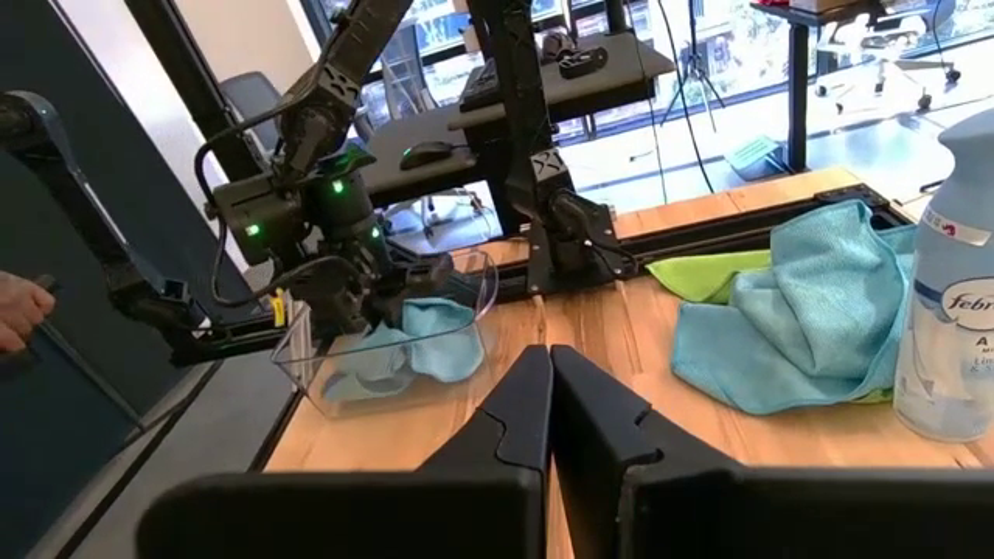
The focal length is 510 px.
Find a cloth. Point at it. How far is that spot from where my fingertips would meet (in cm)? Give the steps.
Where the fingertips would meet: at (555, 365), depth ~ 10.9 cm
Cloth: at (437, 348), depth ~ 53.9 cm
Ahead = object depth - fingertip depth = 53.9 - 10.9 = 43.0 cm
Right of the fingertips ~ -8.5 cm
Down from the fingertips ~ 5.5 cm
Straight-line distance = sqrt(ahead**2 + right**2 + down**2) = sqrt(43.0**2 + (-8.5)**2 + 5.5**2) = 44.2 cm
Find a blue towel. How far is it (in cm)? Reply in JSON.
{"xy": [785, 350], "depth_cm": 44.1}
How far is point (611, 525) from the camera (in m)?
0.064
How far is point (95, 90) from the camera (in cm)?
215.6
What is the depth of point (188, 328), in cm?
77.1
